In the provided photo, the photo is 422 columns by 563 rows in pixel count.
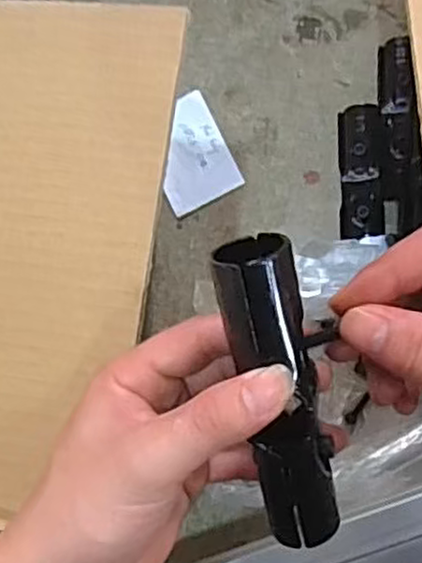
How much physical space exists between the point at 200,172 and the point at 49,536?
1.392 feet

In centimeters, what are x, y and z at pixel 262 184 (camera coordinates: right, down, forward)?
(4.7, -8.5, 62.0)

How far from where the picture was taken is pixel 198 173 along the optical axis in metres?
0.632

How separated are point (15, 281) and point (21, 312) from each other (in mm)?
15

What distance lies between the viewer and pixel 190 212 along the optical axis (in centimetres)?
63.0

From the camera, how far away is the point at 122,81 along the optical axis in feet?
1.161

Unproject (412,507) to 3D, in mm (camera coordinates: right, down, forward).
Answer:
(123, 138, 413)

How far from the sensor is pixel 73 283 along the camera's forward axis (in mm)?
346

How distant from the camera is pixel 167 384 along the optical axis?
29.3 centimetres

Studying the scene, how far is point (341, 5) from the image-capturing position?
0.618 m

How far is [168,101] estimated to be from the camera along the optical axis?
346 millimetres

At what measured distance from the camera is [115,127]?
0.352m

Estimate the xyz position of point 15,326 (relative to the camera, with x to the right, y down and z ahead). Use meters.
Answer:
(-0.095, 0.023, 0.352)

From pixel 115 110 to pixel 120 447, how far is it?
0.175 m

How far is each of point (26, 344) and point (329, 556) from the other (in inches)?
8.99

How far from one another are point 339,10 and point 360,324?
448mm

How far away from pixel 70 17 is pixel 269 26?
0.311 m

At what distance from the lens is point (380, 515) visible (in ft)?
1.376
